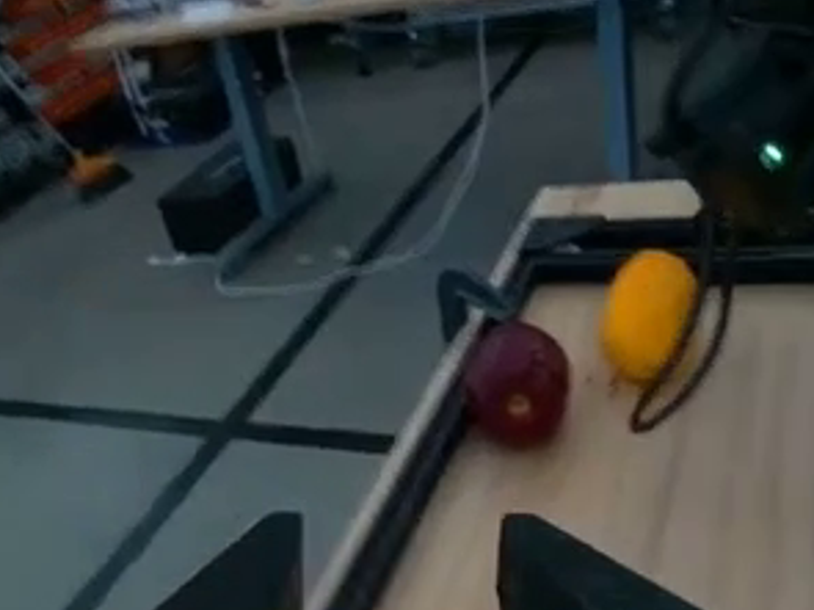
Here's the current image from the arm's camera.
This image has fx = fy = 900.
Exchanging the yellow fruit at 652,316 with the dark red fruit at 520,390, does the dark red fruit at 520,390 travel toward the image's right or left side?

right

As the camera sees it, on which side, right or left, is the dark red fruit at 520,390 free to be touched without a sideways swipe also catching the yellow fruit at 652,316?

left

